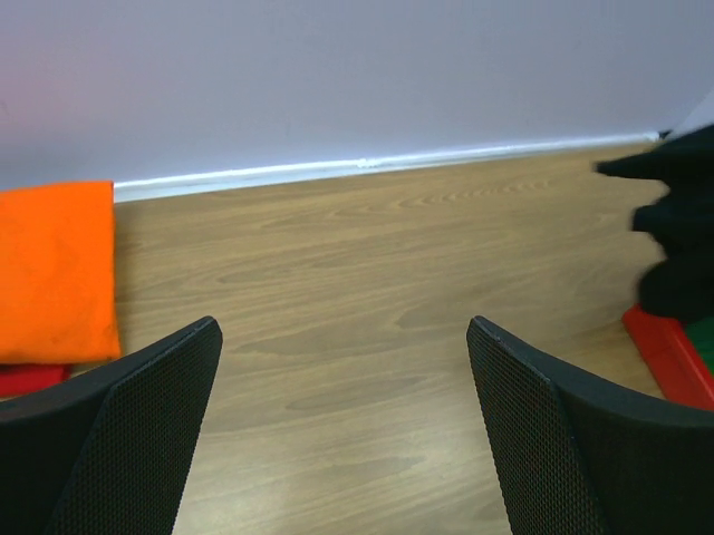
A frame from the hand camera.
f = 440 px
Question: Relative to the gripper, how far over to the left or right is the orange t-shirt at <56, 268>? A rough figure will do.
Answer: left 12in

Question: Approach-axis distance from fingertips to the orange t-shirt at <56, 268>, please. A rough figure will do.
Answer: ~8in

